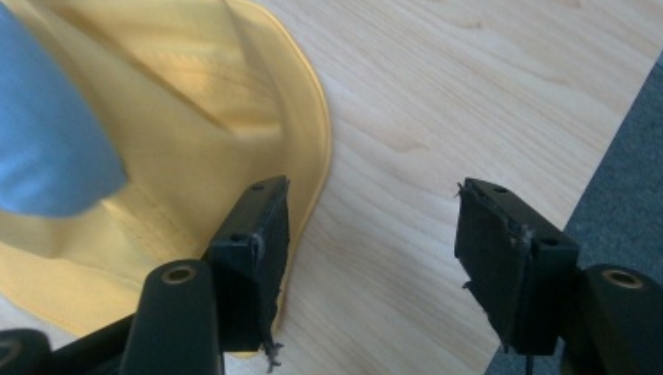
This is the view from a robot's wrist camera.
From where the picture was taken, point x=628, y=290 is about 0.061 meters away.
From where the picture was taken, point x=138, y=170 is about 0.108 meters away.
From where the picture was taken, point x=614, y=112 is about 0.241 meters away.
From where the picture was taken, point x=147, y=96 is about 0.113 meters away.
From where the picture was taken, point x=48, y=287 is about 0.179 meters away.
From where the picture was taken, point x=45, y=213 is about 0.076 meters away.
